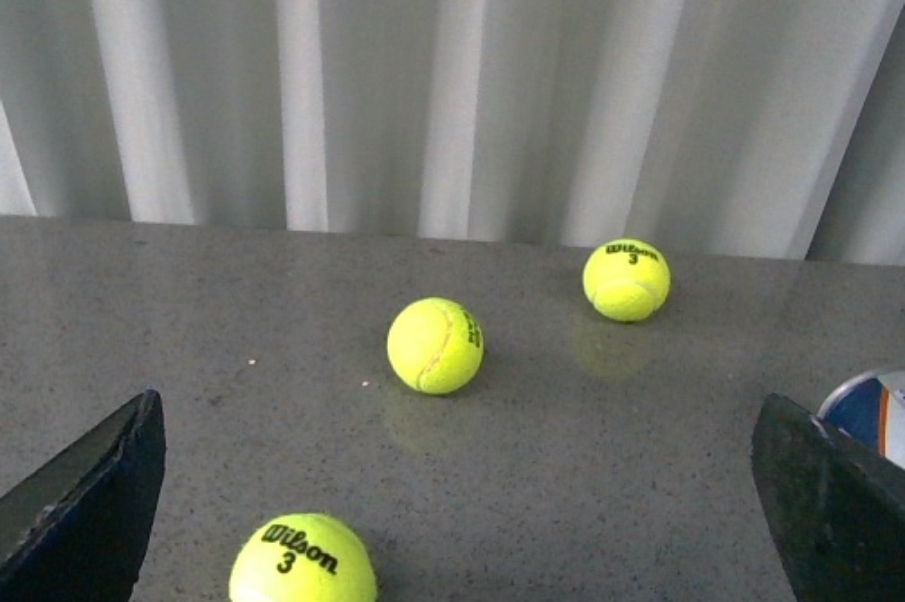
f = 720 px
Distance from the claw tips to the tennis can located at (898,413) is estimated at 0.30 m.
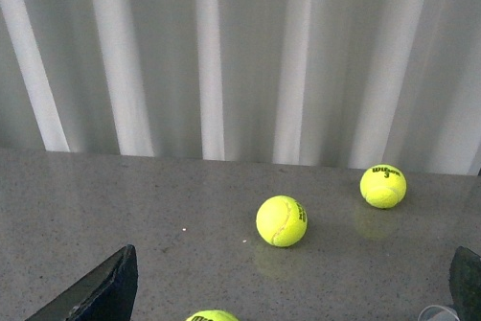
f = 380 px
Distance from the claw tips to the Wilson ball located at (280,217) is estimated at 0.39 m.
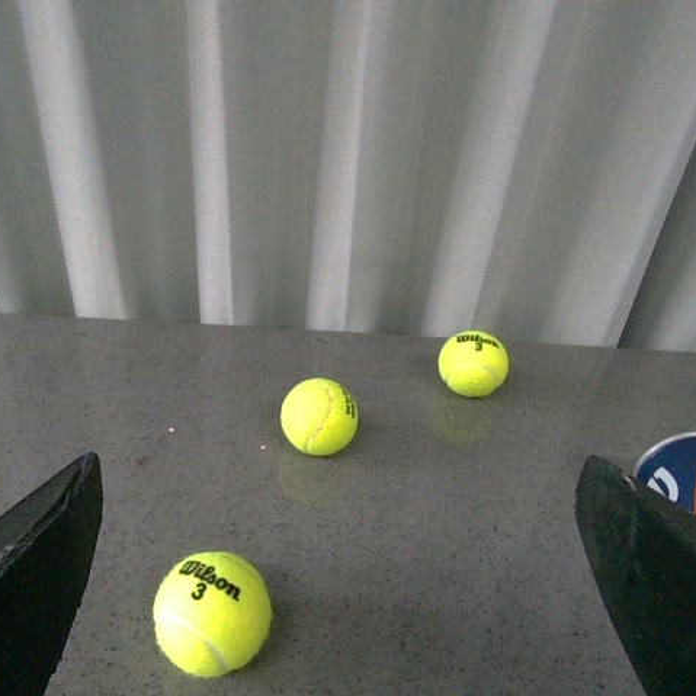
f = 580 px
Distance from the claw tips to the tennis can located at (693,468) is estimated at 0.33 m.
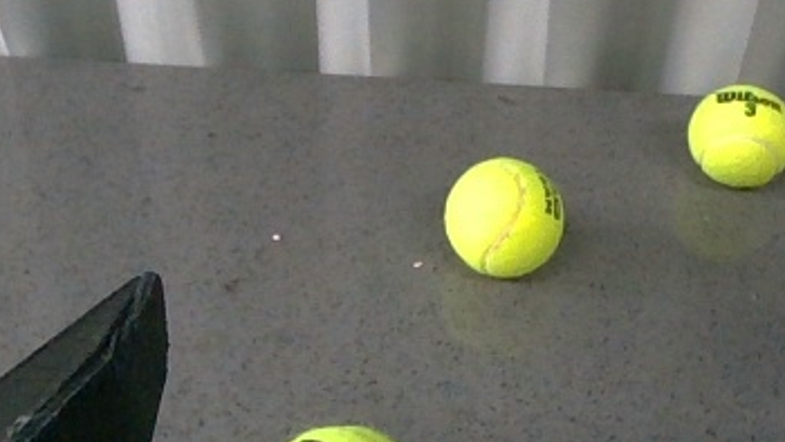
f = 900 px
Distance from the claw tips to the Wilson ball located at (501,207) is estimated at 0.39 m.
